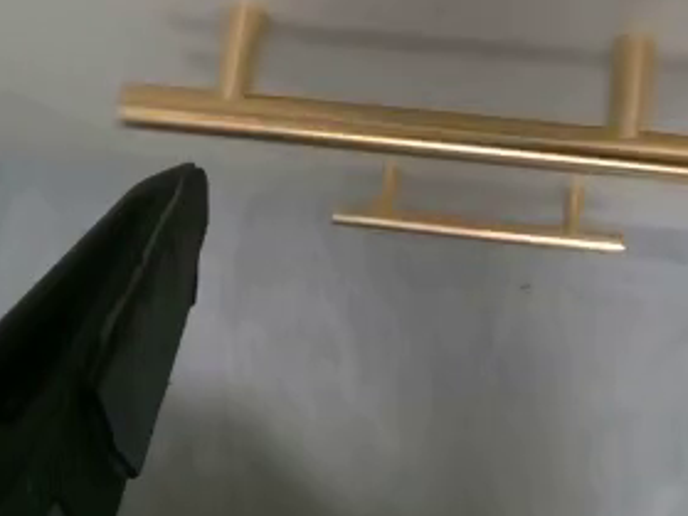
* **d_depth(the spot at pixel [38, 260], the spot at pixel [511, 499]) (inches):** 4
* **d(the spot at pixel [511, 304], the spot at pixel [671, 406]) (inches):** 5
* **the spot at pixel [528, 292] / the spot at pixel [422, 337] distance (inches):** 3
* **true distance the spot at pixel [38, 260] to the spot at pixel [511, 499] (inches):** 17
